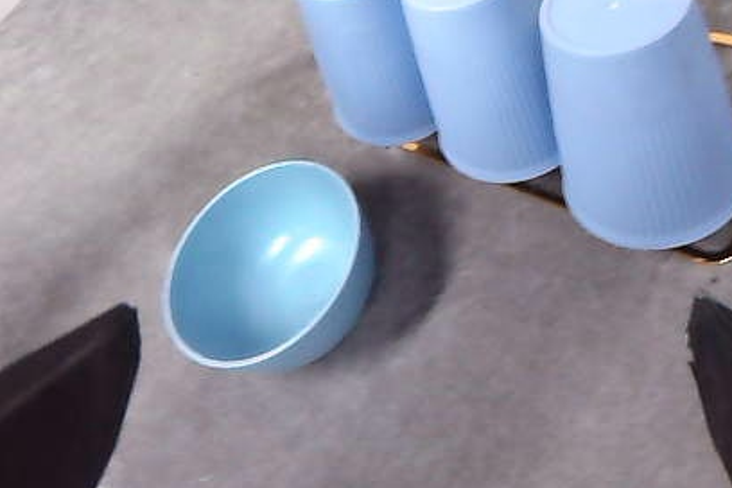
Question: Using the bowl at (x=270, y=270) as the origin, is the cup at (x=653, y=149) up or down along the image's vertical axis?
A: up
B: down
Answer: A

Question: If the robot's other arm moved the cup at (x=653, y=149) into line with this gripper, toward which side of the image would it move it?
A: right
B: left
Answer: B

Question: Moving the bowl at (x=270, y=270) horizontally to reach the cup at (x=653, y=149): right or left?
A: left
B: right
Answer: B

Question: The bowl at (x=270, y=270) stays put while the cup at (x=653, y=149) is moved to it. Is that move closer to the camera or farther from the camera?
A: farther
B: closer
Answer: A

